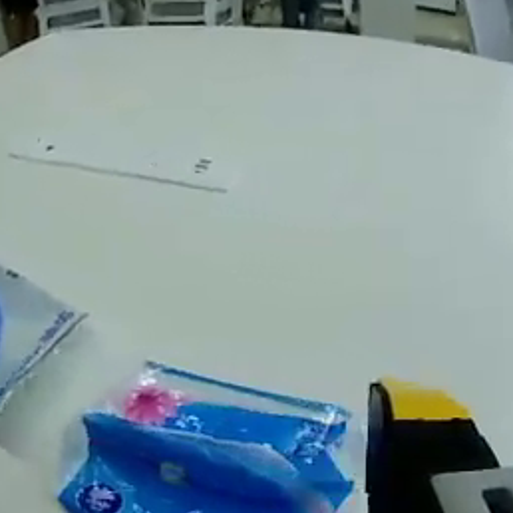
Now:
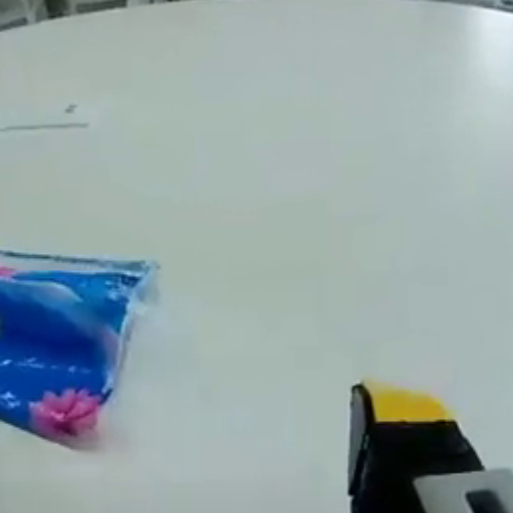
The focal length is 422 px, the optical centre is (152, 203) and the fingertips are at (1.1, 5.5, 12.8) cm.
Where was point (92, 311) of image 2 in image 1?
[309, 482]
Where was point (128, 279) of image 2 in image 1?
[318, 426]
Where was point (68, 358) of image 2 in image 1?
out of view
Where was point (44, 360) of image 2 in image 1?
out of view
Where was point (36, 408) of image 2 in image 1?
out of view
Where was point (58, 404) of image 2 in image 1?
out of view
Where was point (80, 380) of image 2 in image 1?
out of view
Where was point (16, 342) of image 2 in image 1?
[200, 493]
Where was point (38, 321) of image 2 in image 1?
[235, 480]
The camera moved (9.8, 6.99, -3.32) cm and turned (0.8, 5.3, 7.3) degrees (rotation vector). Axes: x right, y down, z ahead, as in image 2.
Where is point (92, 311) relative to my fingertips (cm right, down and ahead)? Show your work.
Match in image 1: (309, 482)
Lens distortion: too large to triangulate
Depth by eye ~ 19.4 cm
Right of the camera ~ -2.9 cm
Down from the camera ~ 5.1 cm
Offset = (right, down, depth) - fingertips = (-2.9, 5.1, 19.4) - (1.1, 5.5, 12.8) = (-4.0, -0.4, 6.6) cm
Between the fingers? no
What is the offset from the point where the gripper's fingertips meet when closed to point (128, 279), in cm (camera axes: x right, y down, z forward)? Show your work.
Match in image 1: (318, 426)
Lens distortion: too large to triangulate
Depth by eye ~ 22.8 cm
Right of the camera = (x - centre x) * depth / focal length = (128 - 152) * 22.8 / 422 = -1.3 cm
Down from the camera = (y - centre y) * depth / focal length = (279 - 203) * 22.8 / 422 = 4.1 cm
Offset = (right, down, depth) - fingertips = (-1.3, 4.1, 22.8) - (1.1, 5.5, 12.8) = (-2.4, -1.4, 10.0) cm
Between the fingers? no
